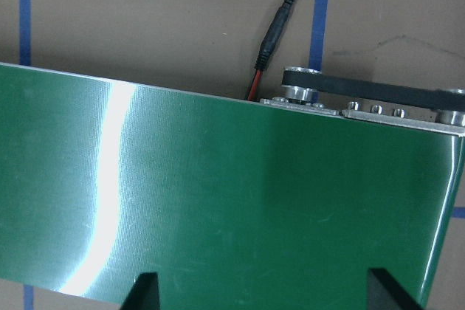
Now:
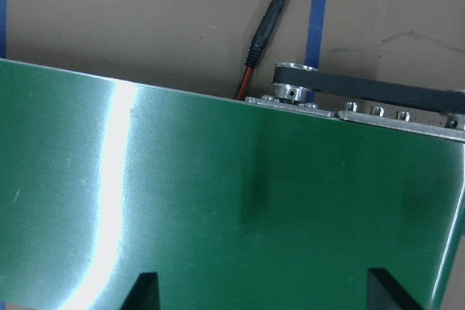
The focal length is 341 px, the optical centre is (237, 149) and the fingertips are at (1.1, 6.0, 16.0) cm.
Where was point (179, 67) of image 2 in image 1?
[193, 71]
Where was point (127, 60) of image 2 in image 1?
[143, 64]
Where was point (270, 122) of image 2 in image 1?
[280, 121]
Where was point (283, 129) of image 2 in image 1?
[292, 127]
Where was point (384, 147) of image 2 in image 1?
[382, 140]
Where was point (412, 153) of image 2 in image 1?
[407, 146]
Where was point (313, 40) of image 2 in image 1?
[316, 44]
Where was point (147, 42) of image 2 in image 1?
[163, 48]
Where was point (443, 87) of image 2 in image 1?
[432, 86]
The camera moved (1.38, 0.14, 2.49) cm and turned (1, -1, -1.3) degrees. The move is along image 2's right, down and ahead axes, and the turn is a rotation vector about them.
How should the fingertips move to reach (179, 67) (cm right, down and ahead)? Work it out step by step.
Match in image 1: (193, 71)
Lens distortion: small
Without the rotation = (193, 71) rotated by (-1, 1, 1.3) degrees = (201, 76)
Disparity in x = 201 − 179 = 22 px
Pixels from centre = 201 − 237 = -36 px
Depth = (focal length × move right − pixels from centre × move ahead) ÷ disparity = (341 × 1.38 − (-36) × 2.49) ÷ 22 = (470.58 − (-89.64)) ÷ 22 = 560.22 ÷ 22 = 25.5 cm
Right of the camera = (x − centre x) × depth ÷ focal length = (179 − 237) × 25.5 ÷ 341 = -4.3 cm
Down from the camera = (y − centre y) × depth ÷ focal length = (67 − 149) × 25.5 ÷ 341 = -6.1 cm
Offset = (right, down, depth) − fingertips = (-4.3, -6.1, 25.5) − (1.1, 6.0, 16.0) = (-5.4, -12.1, 9.5) cm
Would the fingertips close on that exact spot? no
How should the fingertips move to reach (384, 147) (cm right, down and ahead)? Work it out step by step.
Match in image 1: (382, 140)
Lens distortion: small
Without the rotation = (382, 140) rotated by (-1, 1, 1.3) degrees = (389, 149)
Disparity in x = 389 − 384 = 5 px, too small to triangulate
Depth by eye ≈ 18.2 cm
Right of the camera = (x − centre x) × depth ÷ focal length = (384 − 237) × 18.2 ÷ 341 = 7.8 cm
Down from the camera = (y − centre y) × depth ÷ focal length = (147 − 149) × 18.2 ÷ 341 = -0.1 cm
Offset = (right, down, depth) − fingertips = (7.8, -0.1, 18.2) − (1.1, 6.0, 16.0) = (6.7, -6.1, 2.2) cm
Would the fingertips close on that exact spot? no
